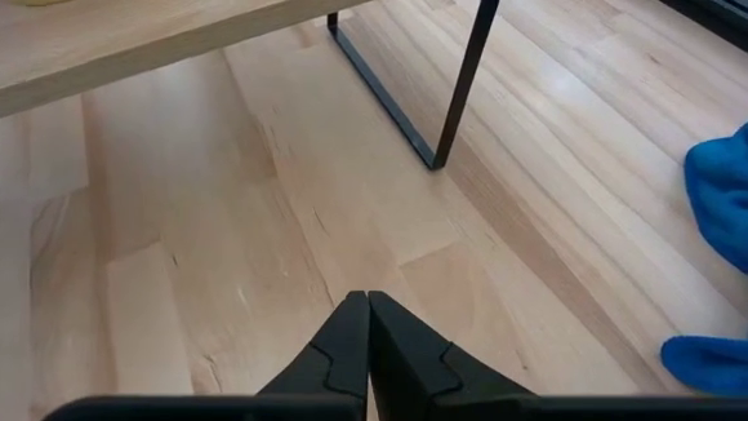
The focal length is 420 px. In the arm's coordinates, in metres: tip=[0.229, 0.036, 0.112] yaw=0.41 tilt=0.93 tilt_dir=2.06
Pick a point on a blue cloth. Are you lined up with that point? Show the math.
Blue cloth: at (720, 194)
Spot straight below the gripper: (378, 407)
Error right in the image: about 0.217 m
Error up in the image: about 0.115 m
Image right, in the arm's axes = (cos(yaw), sin(yaw)) = (cos(0.41), sin(0.41)) = (0.917, 0.399)
Image up, in the arm's axes = (-sin(yaw), cos(yaw)) = (-0.399, 0.917)
Move = error right * image right + error up * image up = 0.217 * (0.917, 0.399) + 0.115 * (-0.399, 0.917) = (0.153, 0.192) m
Target = tip + move = (0.229, 0.036) + (0.153, 0.192) = (0.382, 0.228) m
Length of the move = sqrt(0.153^2 + 0.192^2) = 0.246 m
Lined up (within 0.02 m)? 0.246 >= 0.02, so no
